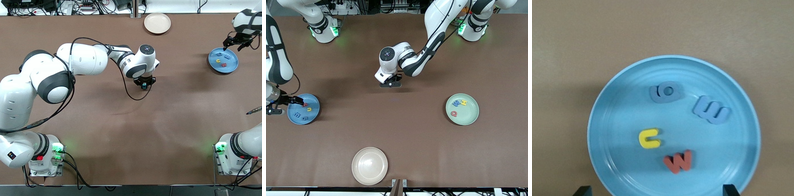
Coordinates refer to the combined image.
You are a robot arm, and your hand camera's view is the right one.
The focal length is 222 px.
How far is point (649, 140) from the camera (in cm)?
26.8
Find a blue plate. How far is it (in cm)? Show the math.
Position in the image: (625, 195)
Edges: (587, 138), (760, 138)
Apparent size = 760 − 587 = 173 px
True size ≈ 19.4 cm
Distance from the camera = focal length × true size ÷ apparent size = 222 × 19.4 ÷ 173 = 24.9 cm
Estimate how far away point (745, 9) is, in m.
0.243
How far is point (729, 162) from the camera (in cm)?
26.4
